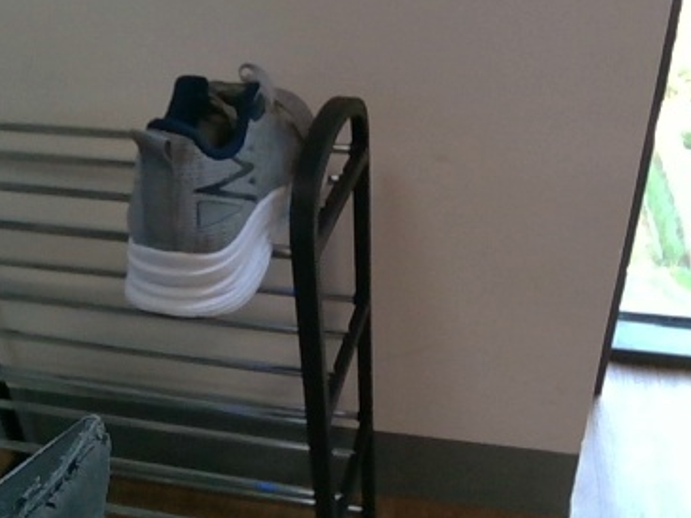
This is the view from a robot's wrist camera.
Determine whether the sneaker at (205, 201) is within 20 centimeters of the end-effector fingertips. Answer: no
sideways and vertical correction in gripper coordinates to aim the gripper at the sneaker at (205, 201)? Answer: 10.7 centimeters left, 12.9 centimeters down
